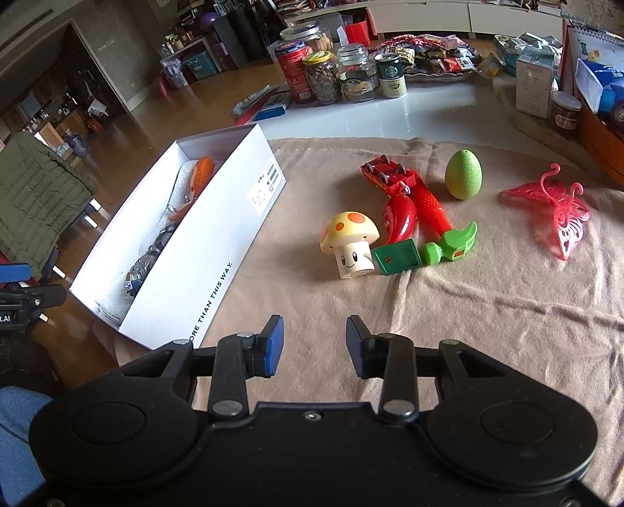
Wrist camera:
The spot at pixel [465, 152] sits 29.8 cm from the camera.
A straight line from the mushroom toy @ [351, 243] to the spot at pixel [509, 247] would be 18.9 cm long.
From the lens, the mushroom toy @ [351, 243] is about 30.4 cm away.
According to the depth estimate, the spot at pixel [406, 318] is 27.9 cm from the camera.
